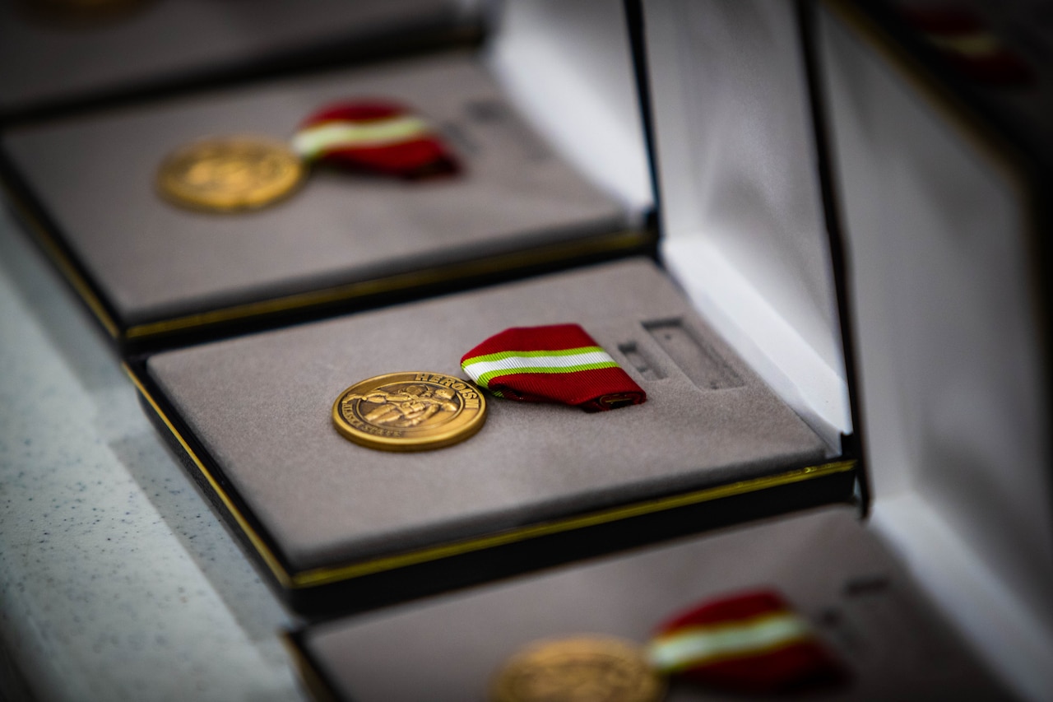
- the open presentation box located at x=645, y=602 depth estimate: 16.2 inches.
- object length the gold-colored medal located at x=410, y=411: 1.4 inches.
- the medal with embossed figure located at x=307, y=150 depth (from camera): 22.8 inches.
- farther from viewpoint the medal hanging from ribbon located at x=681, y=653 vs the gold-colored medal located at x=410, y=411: The gold-colored medal.
